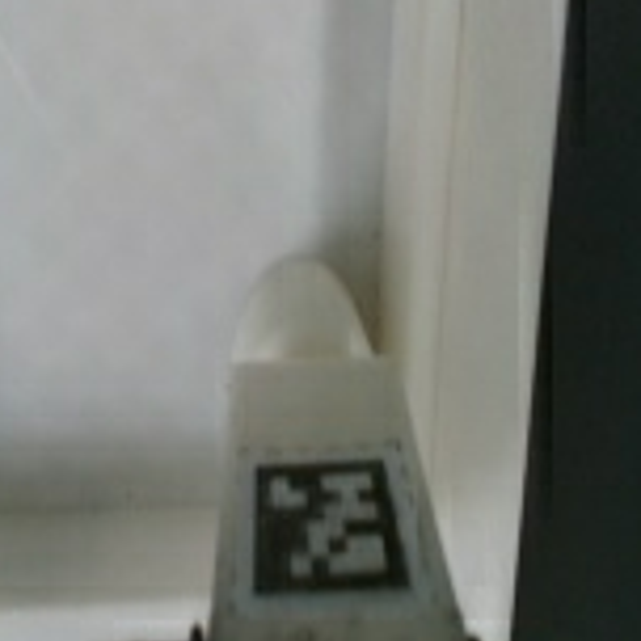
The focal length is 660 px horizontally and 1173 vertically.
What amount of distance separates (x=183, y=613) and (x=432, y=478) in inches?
2.15

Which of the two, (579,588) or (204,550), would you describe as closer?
(204,550)

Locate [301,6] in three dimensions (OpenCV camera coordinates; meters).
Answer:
(-0.004, -0.039, 0.147)

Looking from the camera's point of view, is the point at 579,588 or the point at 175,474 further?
the point at 579,588

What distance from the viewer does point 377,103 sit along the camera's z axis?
0.502 ft

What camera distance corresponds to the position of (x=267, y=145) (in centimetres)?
15.1

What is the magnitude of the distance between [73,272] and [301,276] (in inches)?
2.03

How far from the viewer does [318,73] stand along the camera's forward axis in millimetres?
150

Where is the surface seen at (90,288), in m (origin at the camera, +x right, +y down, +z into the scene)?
(-0.052, -0.004, 0.150)

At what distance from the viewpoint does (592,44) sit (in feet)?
0.530

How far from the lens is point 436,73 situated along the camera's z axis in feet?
0.418

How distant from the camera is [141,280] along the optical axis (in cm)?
15.1

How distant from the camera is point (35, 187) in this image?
14.4cm

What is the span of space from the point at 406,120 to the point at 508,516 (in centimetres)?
5.2

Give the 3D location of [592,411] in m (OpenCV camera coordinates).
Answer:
(0.071, 0.013, 0.178)

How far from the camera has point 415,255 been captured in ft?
0.437

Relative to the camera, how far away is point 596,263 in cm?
17.1

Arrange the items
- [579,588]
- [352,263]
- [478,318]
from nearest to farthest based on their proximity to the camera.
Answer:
[478,318]
[352,263]
[579,588]

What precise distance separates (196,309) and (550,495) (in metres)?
0.097

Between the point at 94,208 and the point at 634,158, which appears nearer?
the point at 94,208

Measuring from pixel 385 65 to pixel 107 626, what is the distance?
0.091 m

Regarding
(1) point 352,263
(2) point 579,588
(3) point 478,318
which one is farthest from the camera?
(2) point 579,588

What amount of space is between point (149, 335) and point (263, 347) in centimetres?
2.9
